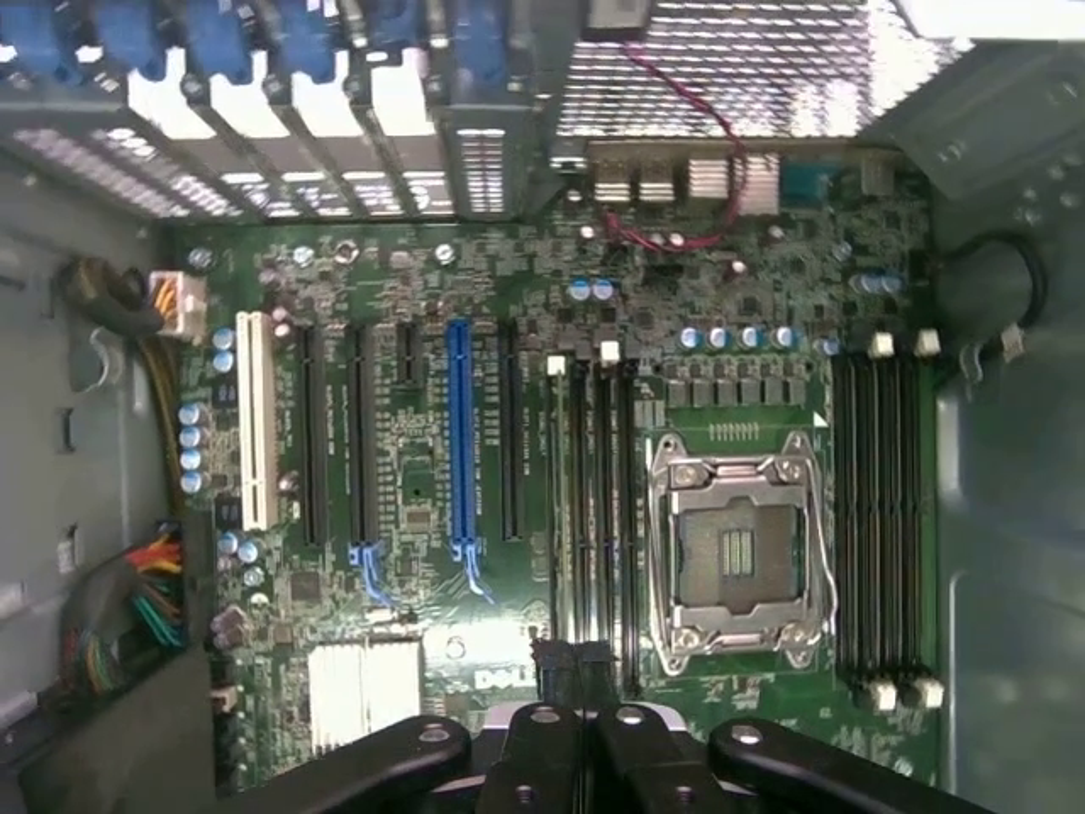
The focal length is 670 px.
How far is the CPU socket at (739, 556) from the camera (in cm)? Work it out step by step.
Physical size ≈ 8.4 cm
Opposite edges: (734, 457), (745, 651)
Size in the image = √((745 − 734)² + (651 − 457)²) = 194 px
Depth = focal length × physical size / size in the image = 670 × 8.4 / 194 = 29.0 cm
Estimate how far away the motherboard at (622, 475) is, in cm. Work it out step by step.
Physical size ≈ 31.6 cm
Opposite edges: (187, 492), (932, 464)
Size in the image = √((932 − 187)² + (492 − 464)²) = 746 px
Depth = focal length × physical size / size in the image = 670 × 31.6 / 746 = 28.4 cm
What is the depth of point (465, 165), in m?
0.21
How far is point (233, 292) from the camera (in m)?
0.28
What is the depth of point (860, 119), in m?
0.24
